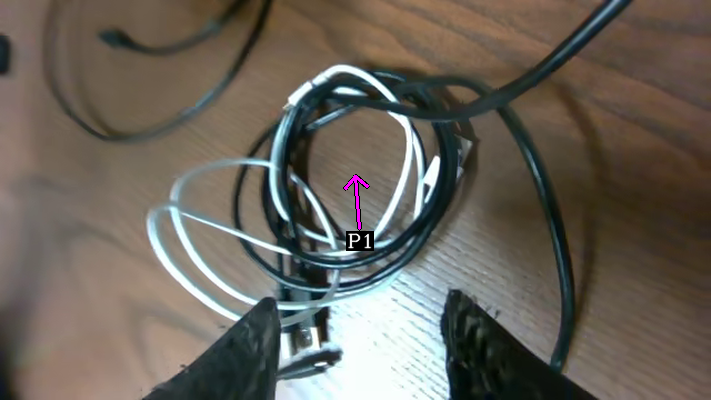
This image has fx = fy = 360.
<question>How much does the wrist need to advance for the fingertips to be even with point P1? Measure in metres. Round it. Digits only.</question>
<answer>0.11</answer>
